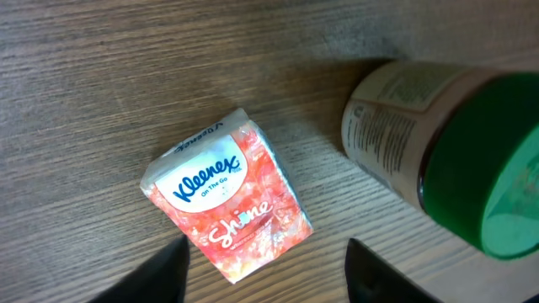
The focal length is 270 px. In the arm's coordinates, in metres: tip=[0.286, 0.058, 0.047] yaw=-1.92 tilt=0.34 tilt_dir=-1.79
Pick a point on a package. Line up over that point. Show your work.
Package: at (216, 183)
Going straight down, the gripper lands at: (242, 201)
Offset right in the picture ≈ -0.011 m
Offset up in the picture ≈ 0.011 m
Picture right, in the arm's axes = (cos(yaw), sin(yaw)) = (cos(-1.92), sin(-1.92)) = (-0.342, -0.940)
Picture up, in the arm's axes = (-sin(yaw), cos(yaw)) = (0.940, -0.342)
Move = offset right × picture right + offset up × picture up = -0.011 × (-0.342, -0.940) + 0.011 × (0.940, -0.342) = (0.014, 0.007) m
New position = tip + move = (0.286, 0.058) + (0.014, 0.007) = (0.300, 0.065) m
Distance to move = √(0.014² + 0.007²) = 0.016 m
Lined up before the move (within 0.02 m)? 0.016 < 0.02, so yes
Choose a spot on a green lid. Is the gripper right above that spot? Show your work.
Green lid: at (482, 173)
Going straight down, the gripper lands at: (242, 201)
Offset right in the picture ≈ 0.065 m
Offset up in the picture ≈ 0.029 m
Picture right, in the arm's axes = (cos(yaw), sin(yaw)) = (cos(-1.92), sin(-1.92)) = (-0.342, -0.940)
Picture up, in the arm's axes = (-sin(yaw), cos(yaw)) = (0.940, -0.342)
Move = offset right × picture right + offset up × picture up = 0.065 × (-0.342, -0.940) + 0.029 × (0.940, -0.342) = (0.005, -0.071) m
New position = tip + move = (0.286, 0.058) + (0.005, -0.071) = (0.291, -0.013) m
Distance to move = √(0.005² + (-0.071)²) = 0.071 m
Lined up (within 0.02 m)? 0.071 ≥ 0.02, so no
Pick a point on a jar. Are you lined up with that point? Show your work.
Jar: at (440, 129)
Going straight down, the gripper lands at: (242, 201)
Offset right in the picture ≈ 0.065 m
Offset up in the picture ≈ 0.038 m
Picture right, in the arm's axes = (cos(yaw), sin(yaw)) = (cos(-1.92), sin(-1.92)) = (-0.342, -0.940)
Picture up, in the arm's axes = (-sin(yaw), cos(yaw)) = (0.940, -0.342)
Move = offset right × picture right + offset up × picture up = 0.065 × (-0.342, -0.940) + 0.038 × (0.940, -0.342) = (0.013, -0.074) m
New position = tip + move = (0.286, 0.058) + (0.013, -0.074) = (0.299, -0.016) m
Distance to move = √(0.013² + (-0.074)²) = 0.075 m
Lined up (within 0.02 m)? 0.075 ≥ 0.02, so no
